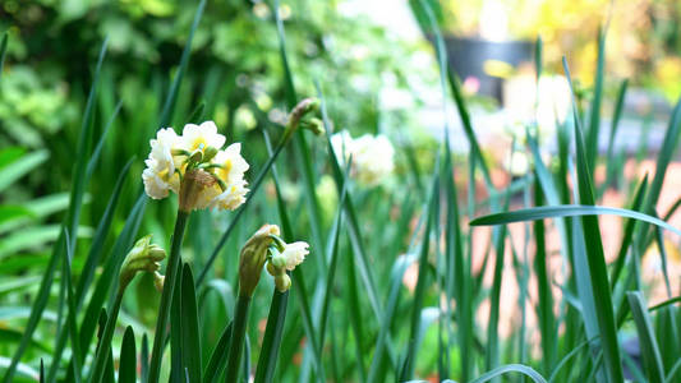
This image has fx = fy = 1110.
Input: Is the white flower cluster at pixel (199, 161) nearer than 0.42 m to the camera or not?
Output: No.
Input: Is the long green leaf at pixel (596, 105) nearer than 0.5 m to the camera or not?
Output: No.
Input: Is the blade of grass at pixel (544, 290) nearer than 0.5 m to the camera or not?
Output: No.
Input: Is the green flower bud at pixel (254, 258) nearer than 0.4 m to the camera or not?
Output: No.
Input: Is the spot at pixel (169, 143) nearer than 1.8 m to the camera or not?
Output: Yes.
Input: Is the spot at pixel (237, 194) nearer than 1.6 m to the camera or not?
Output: Yes.
